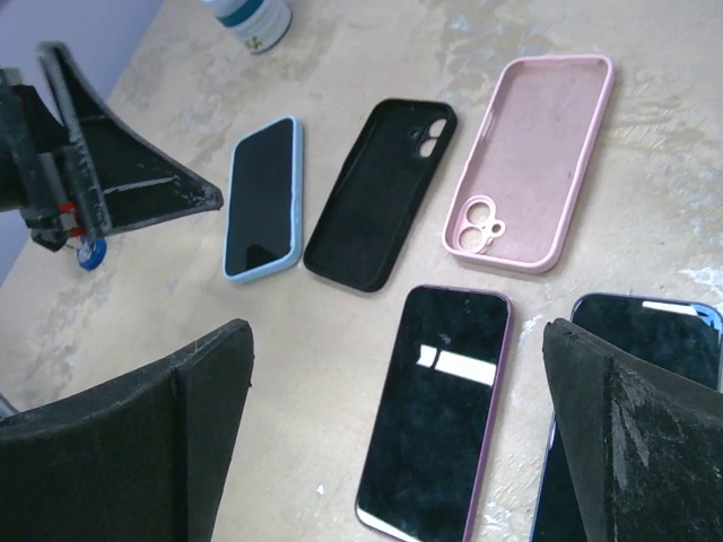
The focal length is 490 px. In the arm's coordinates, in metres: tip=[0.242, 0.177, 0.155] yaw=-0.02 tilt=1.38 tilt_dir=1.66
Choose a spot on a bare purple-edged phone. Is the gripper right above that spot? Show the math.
Bare purple-edged phone: at (441, 408)
Going straight down, the gripper lands at: (529, 410)
Offset right in the image ≈ -0.048 m
Offset up in the image ≈ 0.004 m
Image right, in the arm's axes = (cos(yaw), sin(yaw)) = (cos(-0.02), sin(-0.02)) = (1.000, -0.020)
Image up, in the arm's axes = (-sin(yaw), cos(yaw)) = (0.020, 1.000)
Move = offset right · image right + offset up · image up = -0.048 · (1.000, -0.020) + 0.004 · (0.020, 1.000) = (-0.048, 0.005) m
New position = tip + move = (0.242, 0.177) + (-0.048, 0.005) = (0.194, 0.182) m
Length of the move = √((-0.048)² + 0.005²) = 0.048 m
Lined up (within 0.02 m)? 0.048 ≥ 0.02, so no
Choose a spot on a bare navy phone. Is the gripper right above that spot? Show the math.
Bare navy phone: at (655, 332)
Going straight down, the gripper lands at: (529, 410)
Offset right in the image ≈ 0.069 m
Offset up in the image ≈ 0.030 m
Image right, in the arm's axes = (cos(yaw), sin(yaw)) = (cos(-0.02), sin(-0.02)) = (1.000, -0.020)
Image up, in the arm's axes = (-sin(yaw), cos(yaw)) = (0.020, 1.000)
Move = offset right · image right + offset up · image up = 0.069 · (1.000, -0.020) + 0.030 · (0.020, 1.000) = (0.070, 0.029) m
New position = tip + move = (0.242, 0.177) + (0.070, 0.029) = (0.312, 0.206) m
Length of the move = √(0.070² + 0.029²) = 0.076 m
Lined up (within 0.02 m)? 0.076 ≥ 0.02, so no
